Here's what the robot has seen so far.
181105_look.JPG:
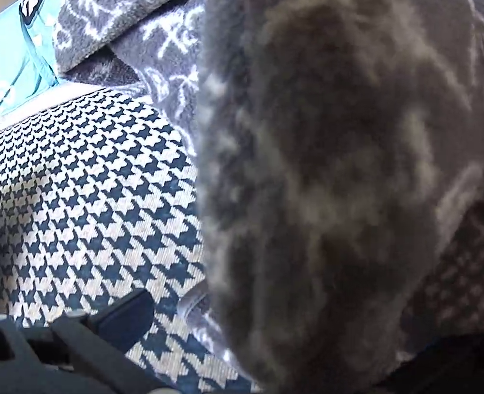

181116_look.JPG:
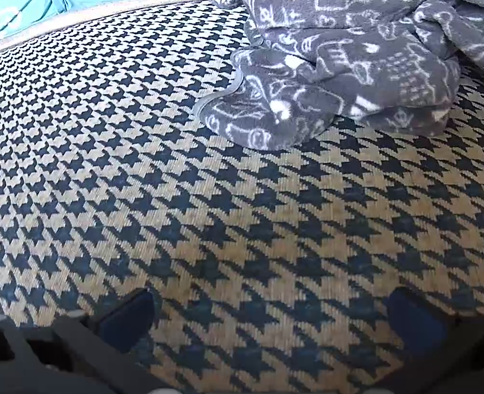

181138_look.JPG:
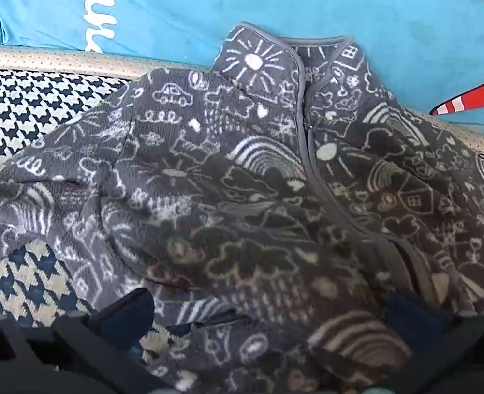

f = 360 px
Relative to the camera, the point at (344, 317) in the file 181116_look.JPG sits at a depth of 0.146 metres.
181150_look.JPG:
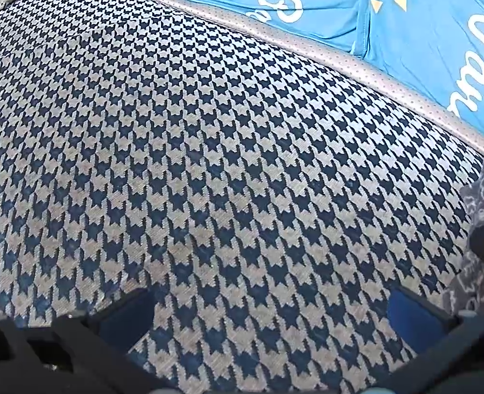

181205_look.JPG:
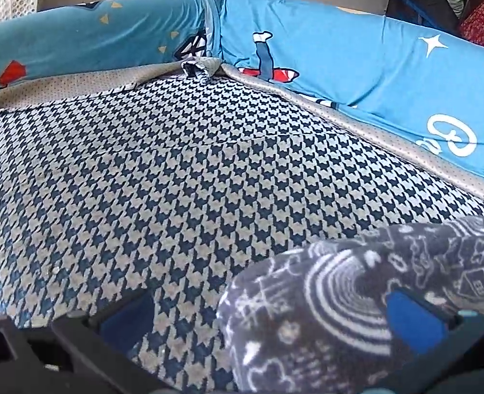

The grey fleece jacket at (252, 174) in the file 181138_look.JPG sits 0.262 metres from the camera.
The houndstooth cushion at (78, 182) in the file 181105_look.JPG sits 0.285 metres from the camera.
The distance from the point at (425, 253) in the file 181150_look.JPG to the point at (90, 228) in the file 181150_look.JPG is 0.263 metres.
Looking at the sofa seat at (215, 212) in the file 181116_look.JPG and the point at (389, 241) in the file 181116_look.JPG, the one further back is the sofa seat at (215, 212) in the file 181116_look.JPG.
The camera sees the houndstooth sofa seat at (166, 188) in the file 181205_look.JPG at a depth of 0.382 metres.
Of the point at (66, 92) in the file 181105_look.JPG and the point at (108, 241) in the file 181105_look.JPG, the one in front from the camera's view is the point at (108, 241) in the file 181105_look.JPG.
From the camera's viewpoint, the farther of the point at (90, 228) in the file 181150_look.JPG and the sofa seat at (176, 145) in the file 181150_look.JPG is the sofa seat at (176, 145) in the file 181150_look.JPG.
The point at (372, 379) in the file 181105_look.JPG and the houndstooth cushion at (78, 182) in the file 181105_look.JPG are 0.282 metres apart.
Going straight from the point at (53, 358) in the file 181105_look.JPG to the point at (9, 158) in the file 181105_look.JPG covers 0.389 metres.
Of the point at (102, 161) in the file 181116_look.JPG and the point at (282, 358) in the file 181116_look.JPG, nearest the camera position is the point at (282, 358) in the file 181116_look.JPG.
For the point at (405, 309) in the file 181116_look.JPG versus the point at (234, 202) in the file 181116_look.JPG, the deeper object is the point at (234, 202) in the file 181116_look.JPG.
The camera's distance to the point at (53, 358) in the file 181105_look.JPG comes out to 0.082 metres.
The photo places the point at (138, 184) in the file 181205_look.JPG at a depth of 0.386 metres.
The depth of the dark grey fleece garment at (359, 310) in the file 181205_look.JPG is 0.166 metres.
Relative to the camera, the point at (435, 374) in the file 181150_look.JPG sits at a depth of 0.063 metres.
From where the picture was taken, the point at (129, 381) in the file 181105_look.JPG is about 0.064 metres away.
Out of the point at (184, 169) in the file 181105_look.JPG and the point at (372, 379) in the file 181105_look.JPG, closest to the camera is the point at (372, 379) in the file 181105_look.JPG.
